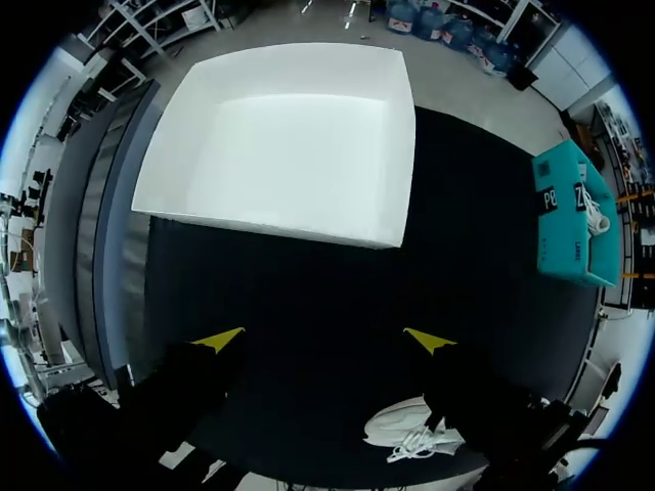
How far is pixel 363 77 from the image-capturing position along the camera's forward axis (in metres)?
0.289

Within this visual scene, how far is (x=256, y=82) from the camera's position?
321mm

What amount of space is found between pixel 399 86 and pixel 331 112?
0.156 metres

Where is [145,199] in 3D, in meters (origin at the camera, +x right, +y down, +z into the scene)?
(-0.287, -0.081, 0.249)

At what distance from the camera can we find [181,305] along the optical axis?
0.363 meters

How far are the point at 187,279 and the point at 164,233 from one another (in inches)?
4.75

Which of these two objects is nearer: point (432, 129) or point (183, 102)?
point (183, 102)

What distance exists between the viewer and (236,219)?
0.358 m

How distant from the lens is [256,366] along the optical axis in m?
0.348

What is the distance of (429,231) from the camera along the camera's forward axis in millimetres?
338

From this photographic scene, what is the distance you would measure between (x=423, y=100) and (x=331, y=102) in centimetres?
19.7

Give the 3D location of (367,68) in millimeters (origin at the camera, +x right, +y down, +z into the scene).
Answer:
(72, -310, 263)

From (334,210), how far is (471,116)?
39.8cm

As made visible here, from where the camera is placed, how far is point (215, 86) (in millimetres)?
316

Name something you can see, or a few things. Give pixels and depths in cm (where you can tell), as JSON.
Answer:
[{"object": "teal shoebox", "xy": [573, 219]}, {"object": "white box", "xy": [277, 143], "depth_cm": 35.8}, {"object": "sneaker", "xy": [409, 439]}]

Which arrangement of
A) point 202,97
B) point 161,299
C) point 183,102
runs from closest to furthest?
point 183,102 → point 202,97 → point 161,299

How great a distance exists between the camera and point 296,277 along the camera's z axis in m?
0.350

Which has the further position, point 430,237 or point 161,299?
point 161,299
